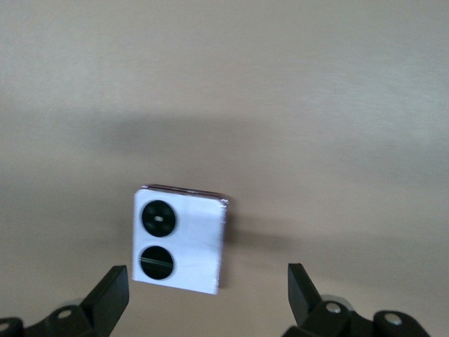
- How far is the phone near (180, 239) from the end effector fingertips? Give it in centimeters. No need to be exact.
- approximately 6 cm
